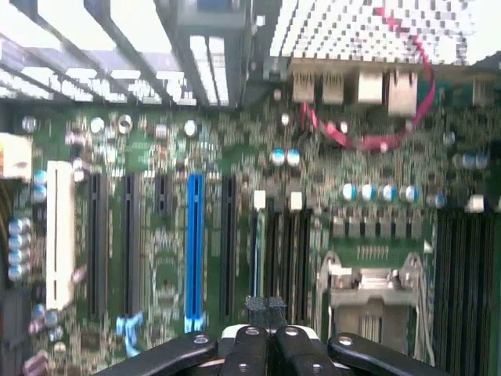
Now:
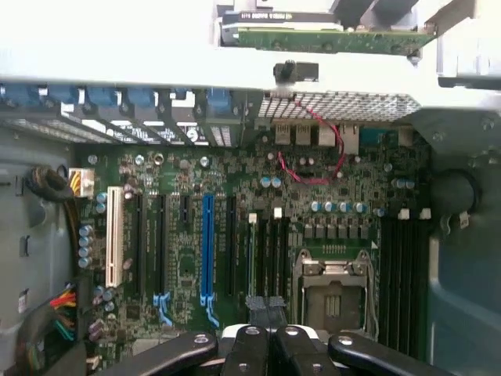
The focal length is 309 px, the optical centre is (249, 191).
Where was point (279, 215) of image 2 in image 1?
[299, 204]
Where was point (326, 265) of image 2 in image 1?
[363, 276]
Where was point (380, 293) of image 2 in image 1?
[434, 314]
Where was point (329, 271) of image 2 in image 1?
[366, 284]
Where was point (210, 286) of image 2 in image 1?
[199, 304]
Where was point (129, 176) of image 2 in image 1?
[83, 149]
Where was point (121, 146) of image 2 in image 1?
[71, 106]
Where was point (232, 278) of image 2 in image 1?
[230, 294]
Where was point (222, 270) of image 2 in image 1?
[216, 282]
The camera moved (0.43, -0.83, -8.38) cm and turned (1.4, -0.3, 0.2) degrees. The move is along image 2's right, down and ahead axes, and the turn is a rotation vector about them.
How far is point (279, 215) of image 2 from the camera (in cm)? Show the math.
Same point in image 1: (299, 204)
Lens distortion: small
With the camera's turn undone = (299, 204) rotated by (-1.4, 0.3, -0.2) degrees = (301, 211)
Shift in x = 301 - 279 = 22 px
Pixels from centre = 301 - 249 = 52 px
Depth = (focal length · move right - pixels from centre · move ahead) / shift = (309 · 0.43 - 52 · (-8.38)) / 22 = (132.87 - (-435.76)) / 22 = 568.63 / 22 = 25.8 cm
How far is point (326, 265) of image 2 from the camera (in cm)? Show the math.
Same point in image 1: (363, 276)
Lens distortion: small
With the camera's turn undone = (363, 276) rotated by (-1.4, 0.3, -0.2) degrees = (366, 284)
Shift in x = 366 - 326 = 40 px
Pixels from centre = 366 - 249 = 117 px
Depth = (focal length · move right - pixels from centre · move ahead) / shift = (309 · 0.43 - 117 · (-8.38)) / 40 = (132.87 - (-980.46)) / 40 = 1113.33 / 40 = 27.8 cm
